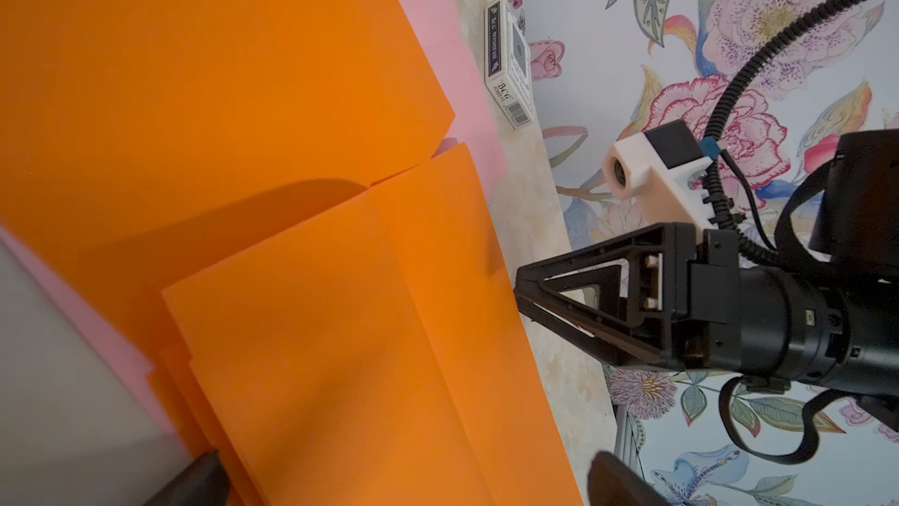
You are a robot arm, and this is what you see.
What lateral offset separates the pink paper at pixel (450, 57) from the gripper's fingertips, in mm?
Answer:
30mm right
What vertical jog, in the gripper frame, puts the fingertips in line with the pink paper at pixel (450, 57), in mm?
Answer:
93mm up
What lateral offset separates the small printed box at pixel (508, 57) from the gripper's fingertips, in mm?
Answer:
85mm right
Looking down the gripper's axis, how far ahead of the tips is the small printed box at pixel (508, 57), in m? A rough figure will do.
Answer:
roughly 0.29m
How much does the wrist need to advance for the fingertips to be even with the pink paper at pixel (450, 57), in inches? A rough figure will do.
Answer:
roughly 9in
